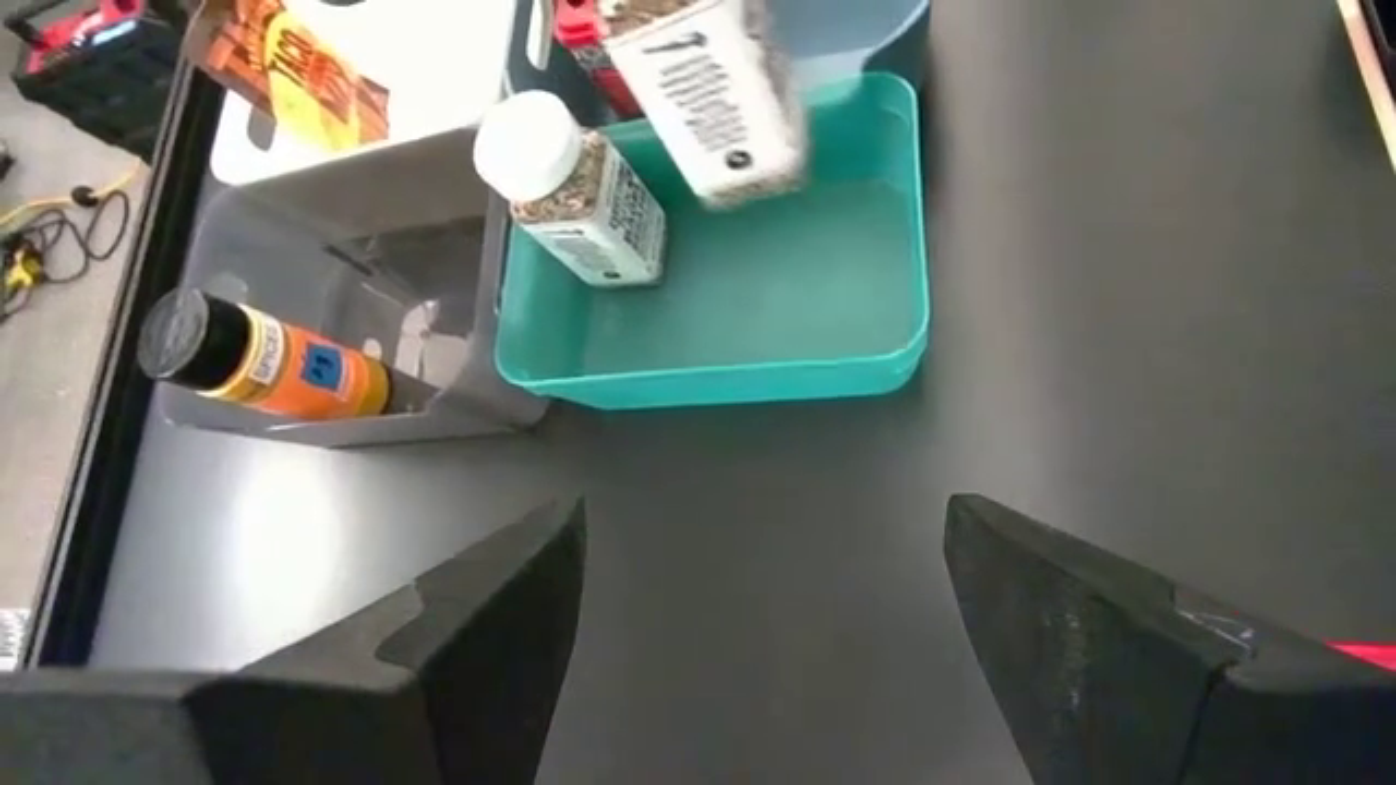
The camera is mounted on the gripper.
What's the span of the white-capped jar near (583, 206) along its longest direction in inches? Approximately 4.4 inches
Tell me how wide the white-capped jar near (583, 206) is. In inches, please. Approximately 2.1 inches
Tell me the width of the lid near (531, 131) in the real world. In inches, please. Approximately 1.7 inches
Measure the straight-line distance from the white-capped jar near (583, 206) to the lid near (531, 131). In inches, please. Approximately 1.4 inches
